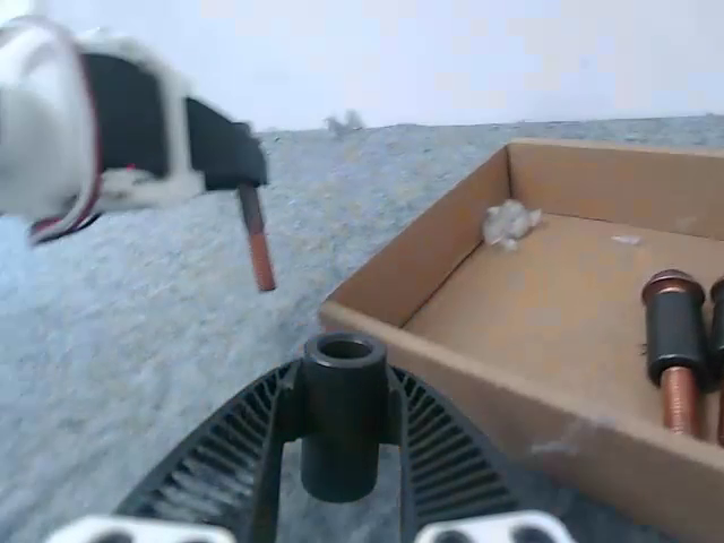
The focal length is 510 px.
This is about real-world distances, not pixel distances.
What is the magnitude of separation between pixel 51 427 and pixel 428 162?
0.969ft

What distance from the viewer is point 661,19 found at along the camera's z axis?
331mm

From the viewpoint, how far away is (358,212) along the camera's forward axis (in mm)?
357

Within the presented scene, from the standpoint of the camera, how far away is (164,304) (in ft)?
1.05

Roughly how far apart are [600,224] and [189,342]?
0.752ft

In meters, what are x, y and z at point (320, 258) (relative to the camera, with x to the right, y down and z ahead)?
(-0.024, -0.006, 0.318)

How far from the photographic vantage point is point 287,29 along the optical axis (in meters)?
0.50

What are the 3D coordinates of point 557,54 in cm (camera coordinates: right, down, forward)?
(14.6, -15.7, 37.9)

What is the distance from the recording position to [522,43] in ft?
1.27

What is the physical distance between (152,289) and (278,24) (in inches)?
11.95

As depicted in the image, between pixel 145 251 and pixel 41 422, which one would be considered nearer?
pixel 41 422

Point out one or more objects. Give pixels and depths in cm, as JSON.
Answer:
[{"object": "short black tube sleeve", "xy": [341, 437], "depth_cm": 11.7}]

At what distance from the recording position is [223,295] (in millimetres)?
311

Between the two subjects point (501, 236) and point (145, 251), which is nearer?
point (501, 236)

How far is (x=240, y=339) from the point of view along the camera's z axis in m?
0.27

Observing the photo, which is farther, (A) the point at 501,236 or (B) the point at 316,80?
(B) the point at 316,80

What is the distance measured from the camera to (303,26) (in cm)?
48.6

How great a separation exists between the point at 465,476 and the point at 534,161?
226 millimetres
